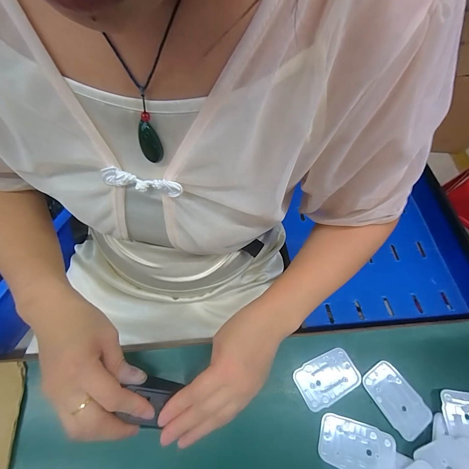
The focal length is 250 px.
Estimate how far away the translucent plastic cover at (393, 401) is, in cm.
27.2
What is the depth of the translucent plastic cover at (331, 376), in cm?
28.0
